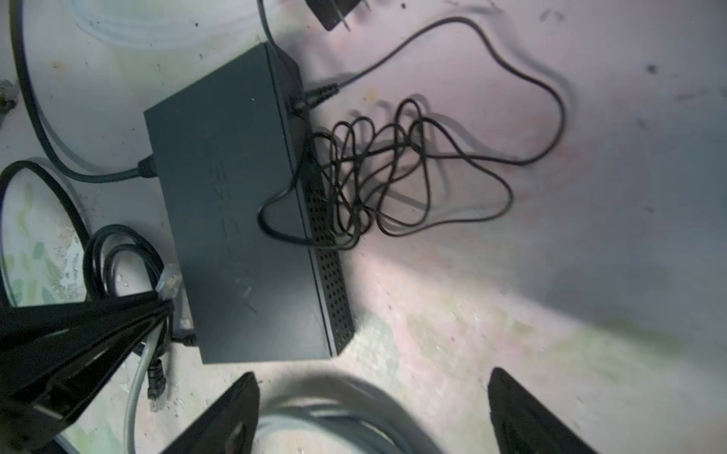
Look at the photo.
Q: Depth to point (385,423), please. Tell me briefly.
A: Close to 160 millimeters.
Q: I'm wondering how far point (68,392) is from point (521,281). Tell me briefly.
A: Roughly 230 millimeters.
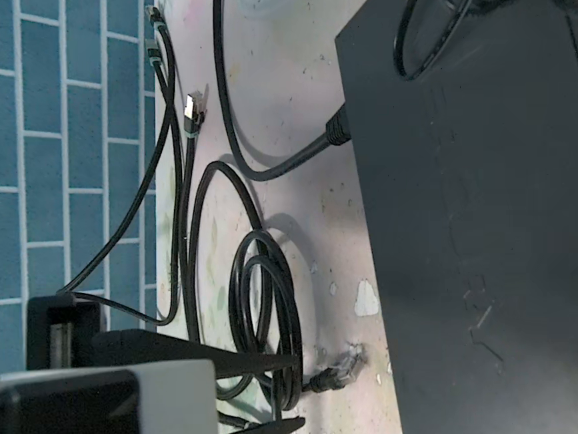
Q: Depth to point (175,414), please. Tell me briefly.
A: Close to 117 millimeters.
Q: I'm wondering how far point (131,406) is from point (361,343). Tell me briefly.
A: Roughly 133 millimeters.
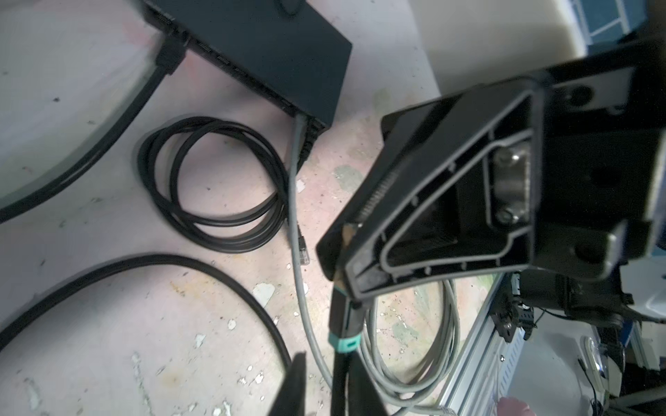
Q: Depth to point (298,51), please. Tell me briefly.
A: Close to 218 millimeters.
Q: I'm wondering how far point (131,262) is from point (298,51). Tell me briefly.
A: Roughly 212 millimeters.
